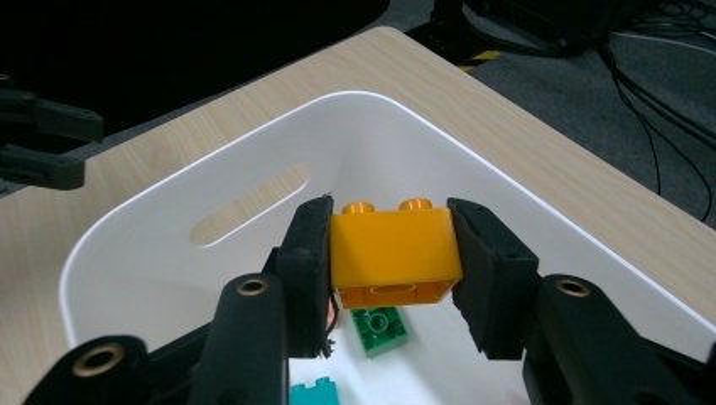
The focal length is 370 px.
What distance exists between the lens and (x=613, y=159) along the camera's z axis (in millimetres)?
1170

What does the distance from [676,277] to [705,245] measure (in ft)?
0.15

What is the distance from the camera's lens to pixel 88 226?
1.137 feet

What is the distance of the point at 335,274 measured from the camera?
0.09 meters

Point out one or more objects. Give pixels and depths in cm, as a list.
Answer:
- orange plastic brick [392, 255]: 9.0 cm
- green studded brick [382, 324]: 25.4 cm
- white bin [210, 191]: 19.8 cm

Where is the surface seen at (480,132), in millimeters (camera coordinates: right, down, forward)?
(131, -74, 391)

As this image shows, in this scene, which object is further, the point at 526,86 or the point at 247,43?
the point at 526,86

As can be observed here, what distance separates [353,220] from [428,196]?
13.9 cm

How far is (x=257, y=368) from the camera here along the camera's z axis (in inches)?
1.97

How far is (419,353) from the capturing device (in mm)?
260

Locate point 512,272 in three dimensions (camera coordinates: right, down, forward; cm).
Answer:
(3.0, 1.4, 7.2)

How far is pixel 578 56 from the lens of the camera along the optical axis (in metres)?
1.48

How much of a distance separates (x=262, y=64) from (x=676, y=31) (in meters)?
1.69

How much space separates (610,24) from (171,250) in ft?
5.78

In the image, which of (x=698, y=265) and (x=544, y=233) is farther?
(x=698, y=265)

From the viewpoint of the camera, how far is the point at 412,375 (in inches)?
9.98

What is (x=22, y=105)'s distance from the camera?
25.8cm

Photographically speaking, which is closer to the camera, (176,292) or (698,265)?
(176,292)
